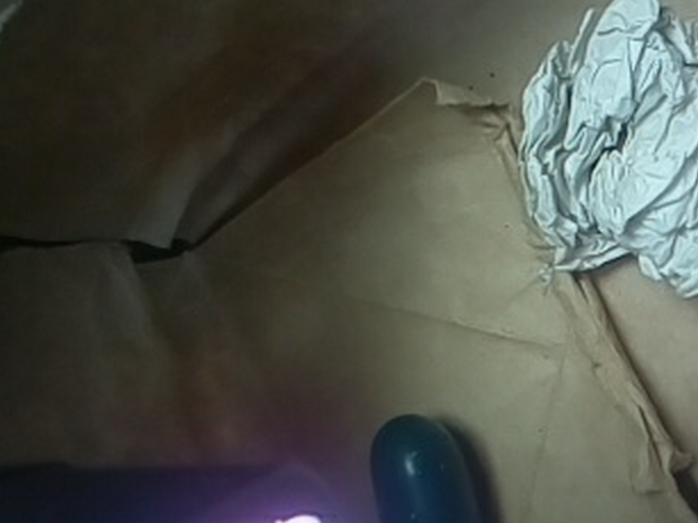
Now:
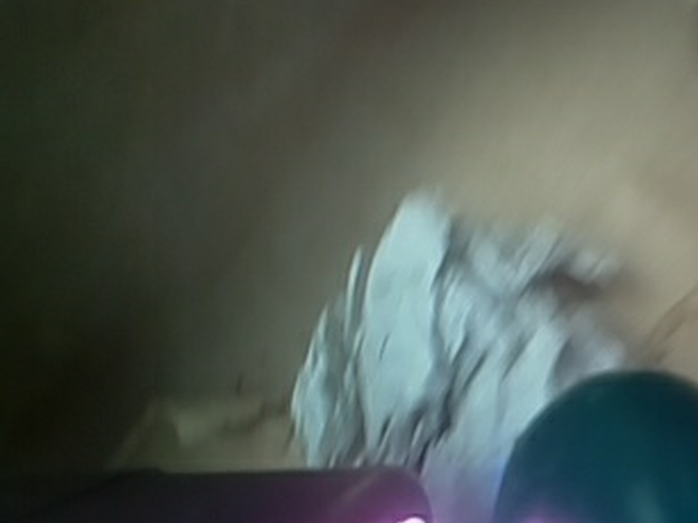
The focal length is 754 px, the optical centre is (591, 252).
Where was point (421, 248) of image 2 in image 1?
[640, 13]
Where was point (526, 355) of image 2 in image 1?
[691, 107]
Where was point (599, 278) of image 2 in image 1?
out of view
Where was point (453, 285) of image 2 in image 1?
[652, 47]
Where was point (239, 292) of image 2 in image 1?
[486, 22]
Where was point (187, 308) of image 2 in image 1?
[446, 22]
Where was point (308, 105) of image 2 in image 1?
out of view
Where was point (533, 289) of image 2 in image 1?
out of view
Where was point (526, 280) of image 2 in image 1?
out of view
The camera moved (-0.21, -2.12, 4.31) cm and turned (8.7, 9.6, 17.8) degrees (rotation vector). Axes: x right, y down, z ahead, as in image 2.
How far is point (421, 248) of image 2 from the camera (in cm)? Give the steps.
In image 1: (640, 13)
Lens distortion: small
Without the rotation = (640, 13) rotated by (-8.7, -9.6, -17.8) degrees = (459, 147)
Disparity in y = 147 − 248 = -101 px
Pixels from centre = 147 − 252 = -105 px
Depth = (focal length × move down − pixels from centre × move ahead) ÷ disparity = (754 × (-2.12) − (-105) × 4.31) ÷ (-101) = (-1598.48 − (-452.55)) ÷ (-101) = -1145.93 ÷ (-101) = 11.3 cm
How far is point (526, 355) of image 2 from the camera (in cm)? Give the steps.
In image 1: (691, 107)
Lens distortion: small
Without the rotation = (691, 107) rotated by (-8.7, -9.6, -17.8) degrees = (535, 218)
Disparity in y = 218 − 355 = -137 px
Pixels from centre = 218 − 252 = -34 px
Depth = (focal length × move down − pixels from centre × move ahead) ÷ disparity = (754 × (-2.12) − (-34) × 4.31) ÷ (-137) = (-1598.48 − (-146.54)) ÷ (-137) = -1451.94 ÷ (-137) = 10.6 cm
